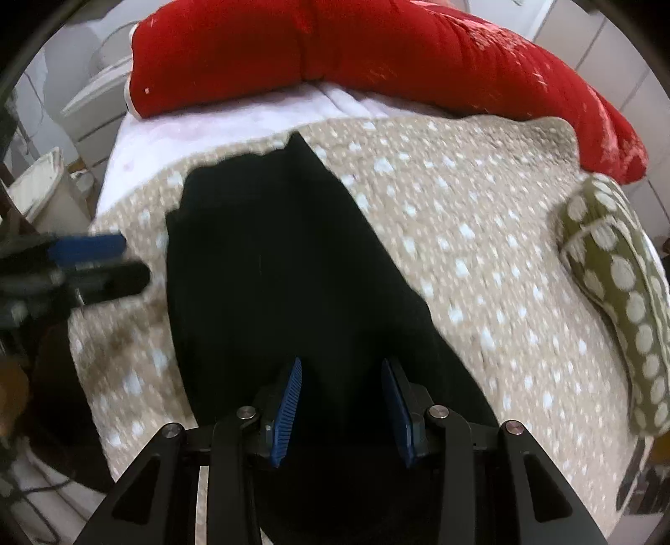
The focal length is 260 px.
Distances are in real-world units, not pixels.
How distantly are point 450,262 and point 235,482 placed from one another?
7.53 inches

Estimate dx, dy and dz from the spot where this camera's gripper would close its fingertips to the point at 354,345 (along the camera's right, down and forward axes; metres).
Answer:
(0.008, -0.012, -0.002)

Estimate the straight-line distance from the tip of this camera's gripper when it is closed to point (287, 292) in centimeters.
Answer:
4.7

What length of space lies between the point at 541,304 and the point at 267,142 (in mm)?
296

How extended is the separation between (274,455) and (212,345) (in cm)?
7.9

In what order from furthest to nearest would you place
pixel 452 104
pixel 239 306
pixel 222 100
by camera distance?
pixel 452 104 → pixel 222 100 → pixel 239 306

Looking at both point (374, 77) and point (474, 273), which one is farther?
point (374, 77)

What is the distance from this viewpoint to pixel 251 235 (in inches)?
5.47

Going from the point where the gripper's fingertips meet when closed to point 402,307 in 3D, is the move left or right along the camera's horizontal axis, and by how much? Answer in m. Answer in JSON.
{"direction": "right", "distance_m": 0.034}

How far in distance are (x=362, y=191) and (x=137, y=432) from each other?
24.1 centimetres

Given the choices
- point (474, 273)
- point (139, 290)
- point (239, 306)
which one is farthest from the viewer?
point (474, 273)

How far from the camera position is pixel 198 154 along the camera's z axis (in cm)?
17.8

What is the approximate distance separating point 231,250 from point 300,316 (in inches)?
2.12

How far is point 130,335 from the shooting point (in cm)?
12.7

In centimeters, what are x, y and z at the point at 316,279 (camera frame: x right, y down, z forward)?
(-1.0, -0.9, 13.7)

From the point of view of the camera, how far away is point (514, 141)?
0.903ft

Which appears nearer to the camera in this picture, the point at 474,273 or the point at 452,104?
the point at 474,273

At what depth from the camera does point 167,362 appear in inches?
5.06

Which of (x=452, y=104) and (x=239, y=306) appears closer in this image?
(x=239, y=306)

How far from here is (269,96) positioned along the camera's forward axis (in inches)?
9.75

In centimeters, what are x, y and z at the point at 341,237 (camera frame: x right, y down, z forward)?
(0.3, -3.3, 14.3)

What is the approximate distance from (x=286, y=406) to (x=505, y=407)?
0.16 m

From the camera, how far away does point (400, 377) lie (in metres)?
0.10

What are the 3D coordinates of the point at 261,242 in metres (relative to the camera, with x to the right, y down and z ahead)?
(-0.042, -0.030, 0.139)

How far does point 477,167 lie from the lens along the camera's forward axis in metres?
0.25

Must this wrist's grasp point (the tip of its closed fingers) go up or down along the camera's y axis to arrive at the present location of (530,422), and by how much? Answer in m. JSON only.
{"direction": "down", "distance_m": 0.065}

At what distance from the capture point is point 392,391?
0.09 meters
